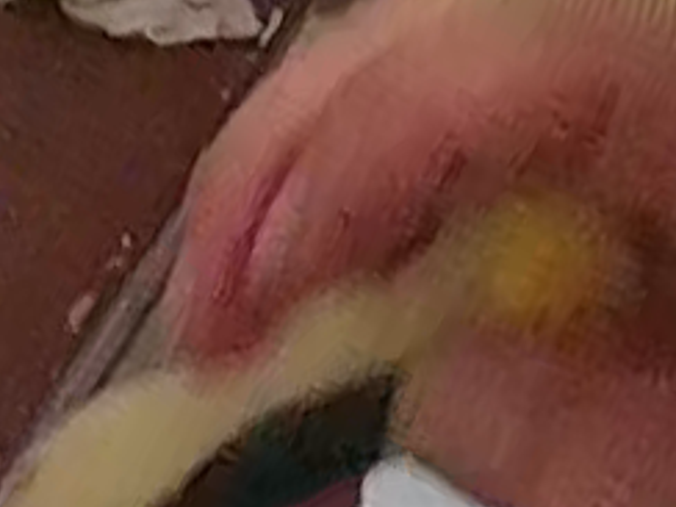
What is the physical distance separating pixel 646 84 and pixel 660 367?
31 mm

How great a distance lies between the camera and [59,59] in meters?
0.758

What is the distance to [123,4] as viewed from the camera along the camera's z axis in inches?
30.05

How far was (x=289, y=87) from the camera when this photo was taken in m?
0.182

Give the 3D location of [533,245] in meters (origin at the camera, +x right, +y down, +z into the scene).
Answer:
(0.021, -0.001, 0.179)

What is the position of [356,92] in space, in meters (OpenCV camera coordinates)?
(0.002, -0.017, 0.171)

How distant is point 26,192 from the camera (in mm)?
707

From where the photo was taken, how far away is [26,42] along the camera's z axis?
765 mm

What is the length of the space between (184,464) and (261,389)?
0.013m

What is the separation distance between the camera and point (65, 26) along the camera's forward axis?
768mm

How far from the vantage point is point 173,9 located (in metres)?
0.763

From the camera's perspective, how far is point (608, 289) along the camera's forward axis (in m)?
0.182

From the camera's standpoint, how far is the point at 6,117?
2.407ft

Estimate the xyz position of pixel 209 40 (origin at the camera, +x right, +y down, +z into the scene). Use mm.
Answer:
(-60, -99, 763)
